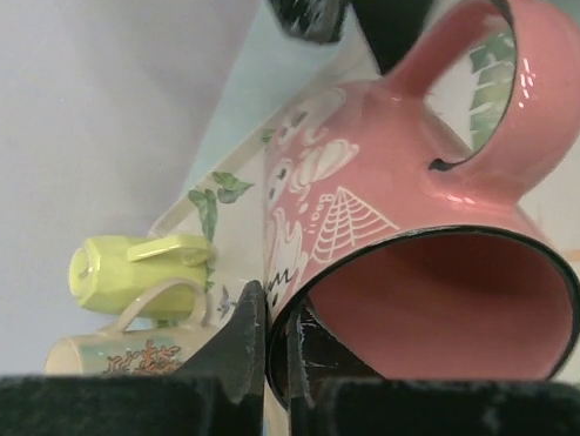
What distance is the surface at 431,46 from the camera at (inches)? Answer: 5.2 in
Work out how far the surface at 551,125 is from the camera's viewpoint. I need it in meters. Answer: 0.093 m
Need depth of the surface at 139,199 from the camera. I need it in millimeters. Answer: 508 mm
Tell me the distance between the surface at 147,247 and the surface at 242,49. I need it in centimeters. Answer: 23.4 cm
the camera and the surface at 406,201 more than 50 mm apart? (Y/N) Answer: Y
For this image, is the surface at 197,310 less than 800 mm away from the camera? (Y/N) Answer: Y
